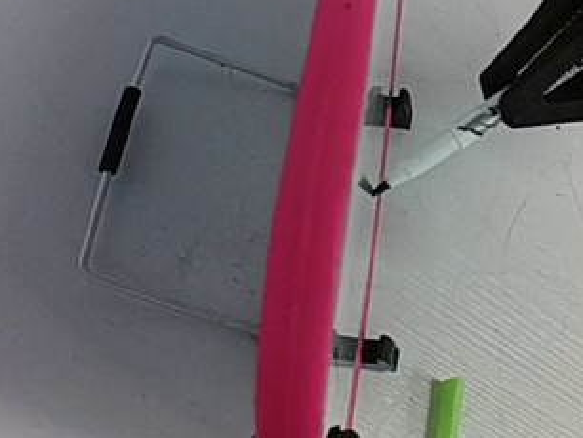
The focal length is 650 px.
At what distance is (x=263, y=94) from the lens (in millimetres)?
395

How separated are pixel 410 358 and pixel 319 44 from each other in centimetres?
31.4

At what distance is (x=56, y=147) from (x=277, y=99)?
5.42 inches

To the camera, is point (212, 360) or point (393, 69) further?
point (393, 69)

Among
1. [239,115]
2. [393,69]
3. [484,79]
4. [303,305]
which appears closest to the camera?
[303,305]

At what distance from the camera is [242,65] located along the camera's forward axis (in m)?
0.40

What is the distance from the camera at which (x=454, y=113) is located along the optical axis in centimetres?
42.6

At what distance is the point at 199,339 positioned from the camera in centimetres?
32.8

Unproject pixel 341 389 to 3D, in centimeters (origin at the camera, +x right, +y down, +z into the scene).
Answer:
(2.6, 9.0, 33.6)

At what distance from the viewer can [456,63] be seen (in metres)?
0.45

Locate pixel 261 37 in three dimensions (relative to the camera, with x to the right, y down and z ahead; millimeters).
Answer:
(-20, -119, 412)

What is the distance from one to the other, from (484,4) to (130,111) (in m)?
0.29

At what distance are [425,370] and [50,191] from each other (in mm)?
228

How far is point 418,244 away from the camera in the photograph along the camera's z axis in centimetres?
38.1

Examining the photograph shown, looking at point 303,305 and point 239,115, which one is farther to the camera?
point 239,115

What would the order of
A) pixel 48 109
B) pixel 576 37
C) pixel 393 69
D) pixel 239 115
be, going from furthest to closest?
1. pixel 393 69
2. pixel 239 115
3. pixel 48 109
4. pixel 576 37

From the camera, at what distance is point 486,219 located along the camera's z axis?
1.312ft

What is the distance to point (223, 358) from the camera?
1.075 ft

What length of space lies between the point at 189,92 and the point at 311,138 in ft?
1.12

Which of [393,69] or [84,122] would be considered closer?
[84,122]

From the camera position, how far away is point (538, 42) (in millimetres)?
217

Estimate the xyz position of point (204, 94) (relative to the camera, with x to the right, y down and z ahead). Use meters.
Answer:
(-0.053, -0.075, 0.384)

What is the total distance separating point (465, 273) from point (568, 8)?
20.0 cm
